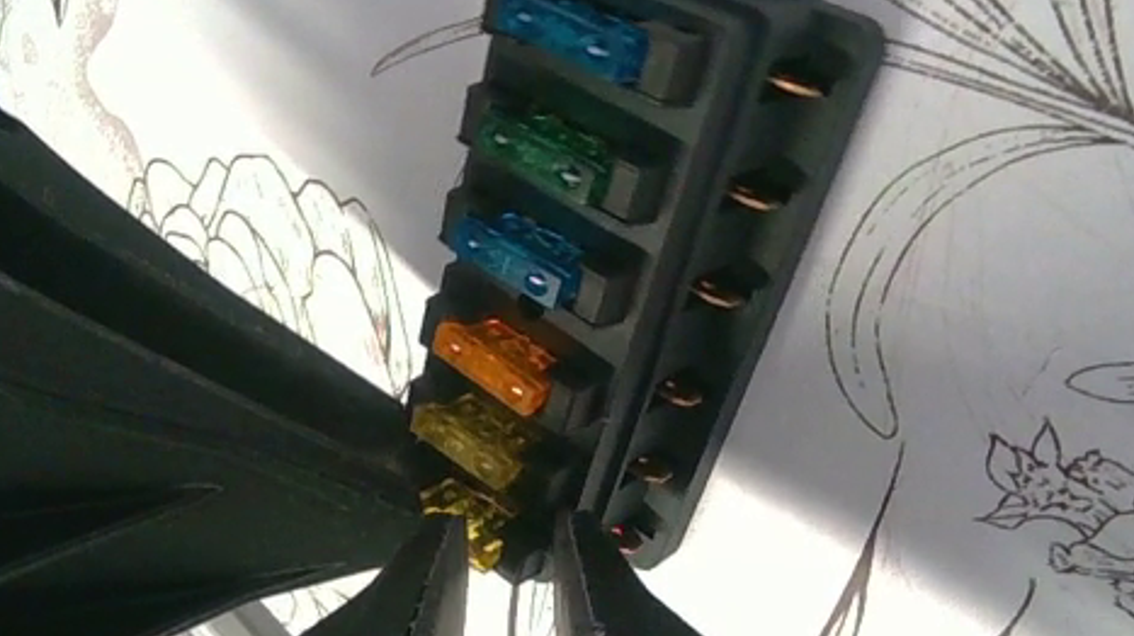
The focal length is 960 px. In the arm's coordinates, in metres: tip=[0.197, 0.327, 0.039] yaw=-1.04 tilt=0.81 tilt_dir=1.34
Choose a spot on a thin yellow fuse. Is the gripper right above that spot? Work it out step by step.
Thin yellow fuse: pixel (477, 435)
Going straight down, the gripper lands at: (497, 525)
Offset right in the picture ≈ -0.001 m
Offset up in the picture ≈ 0.016 m
Picture right, in the arm's axes = (cos(yaw), sin(yaw)) = (cos(-1.04), sin(-1.04)) = (0.506, -0.862)
Picture up, in the arm's axes = (-sin(yaw), cos(yaw)) = (0.862, 0.506)
Move = offset right × picture right + offset up × picture up = -0.001 × (0.506, -0.862) + 0.016 × (0.862, 0.506) = (0.013, 0.009) m
Target = tip + move = (0.197, 0.327) + (0.013, 0.009) = (0.210, 0.336) m
Distance to move = √(0.013² + 0.009²) = 0.016 m
Lined up (within 0.02 m)? 0.016 < 0.02, so yes
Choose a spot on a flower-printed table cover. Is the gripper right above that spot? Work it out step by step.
Flower-printed table cover: pixel (1001, 491)
Going straight down, the gripper lands at: (497, 525)
Offset right in the picture ≈ 0.065 m
Offset up in the picture ≈ 0.013 m
Picture right, in the arm's axes = (cos(yaw), sin(yaw)) = (cos(-1.04), sin(-1.04)) = (0.506, -0.862)
Picture up, in the arm's axes = (-sin(yaw), cos(yaw)) = (0.862, 0.506)
Move = offset right × picture right + offset up × picture up = 0.065 × (0.506, -0.862) + 0.013 × (0.862, 0.506) = (0.044, -0.049) m
Target = tip + move = (0.197, 0.327) + (0.044, -0.049) = (0.241, 0.278) m
Distance to move = √(0.044² + (-0.049)²) = 0.066 m
Lined up (within 0.02 m)? 0.066 ≥ 0.02, so no
